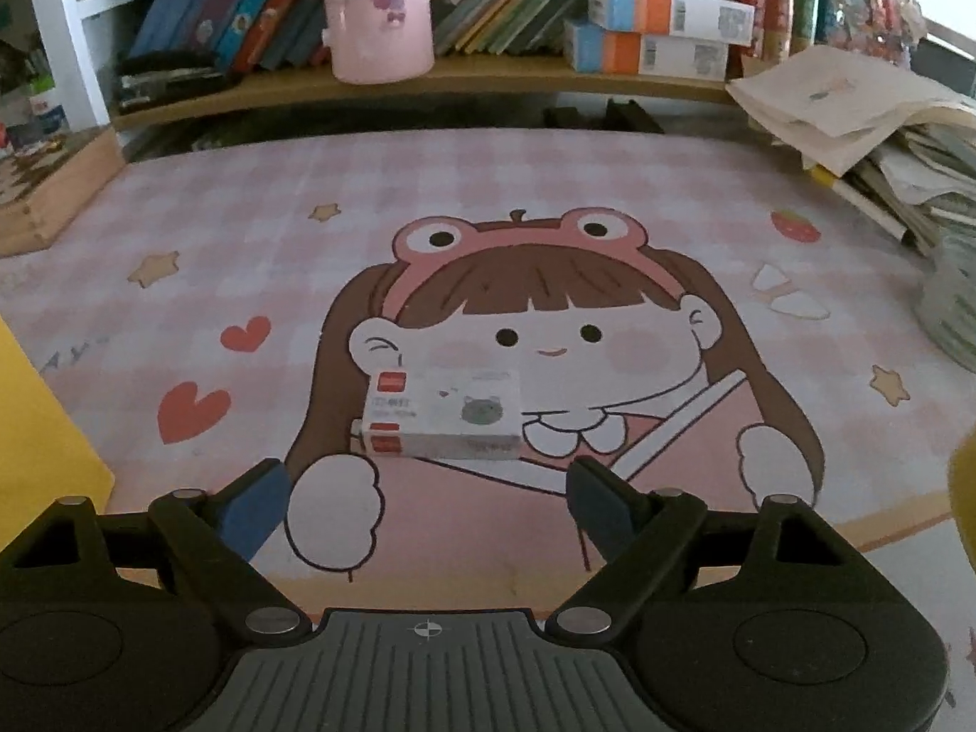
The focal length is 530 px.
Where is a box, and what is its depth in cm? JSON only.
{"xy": [418, 412], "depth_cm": 18.0}
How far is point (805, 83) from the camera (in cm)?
30.7
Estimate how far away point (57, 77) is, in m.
0.368
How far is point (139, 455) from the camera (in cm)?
18.8
